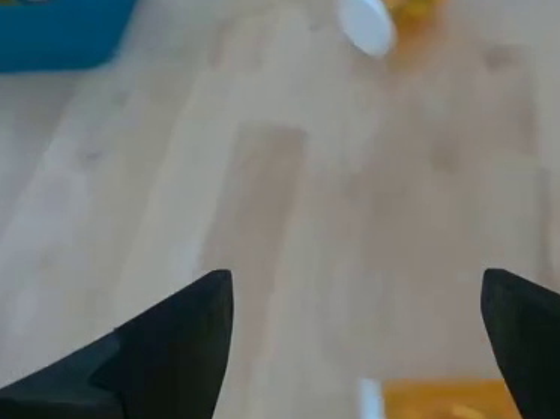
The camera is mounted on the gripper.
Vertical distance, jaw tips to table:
14.5 cm
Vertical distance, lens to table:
25.1 cm
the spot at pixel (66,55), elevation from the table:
1.6 cm
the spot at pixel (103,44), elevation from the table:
1.6 cm
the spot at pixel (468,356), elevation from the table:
0.0 cm
